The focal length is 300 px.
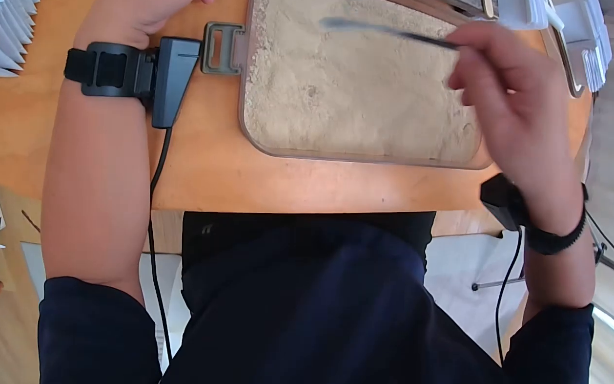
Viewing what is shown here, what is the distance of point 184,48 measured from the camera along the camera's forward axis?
0.183m

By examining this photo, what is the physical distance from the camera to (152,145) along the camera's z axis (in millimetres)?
231

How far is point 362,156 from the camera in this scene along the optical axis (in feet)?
0.914

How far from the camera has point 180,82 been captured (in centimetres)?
19.4

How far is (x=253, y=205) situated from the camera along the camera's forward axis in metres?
0.277

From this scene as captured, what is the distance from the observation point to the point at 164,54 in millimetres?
176

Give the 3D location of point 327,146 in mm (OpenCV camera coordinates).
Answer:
(18, -40, 266)

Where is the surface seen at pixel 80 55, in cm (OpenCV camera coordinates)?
(-14.5, -8.7, 13.8)

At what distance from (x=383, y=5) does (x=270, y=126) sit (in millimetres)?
163

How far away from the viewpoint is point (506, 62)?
0.134 m

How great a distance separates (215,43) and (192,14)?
0.177ft

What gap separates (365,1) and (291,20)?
77 millimetres

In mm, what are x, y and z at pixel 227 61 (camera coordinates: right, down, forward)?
(-57, -95, 200)

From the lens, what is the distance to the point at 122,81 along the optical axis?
0.524 feet

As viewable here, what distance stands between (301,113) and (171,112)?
111 millimetres

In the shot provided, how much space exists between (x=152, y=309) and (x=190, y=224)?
13.8 centimetres

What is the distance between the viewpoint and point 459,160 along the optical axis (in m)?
0.315

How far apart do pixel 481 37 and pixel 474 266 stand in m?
1.523
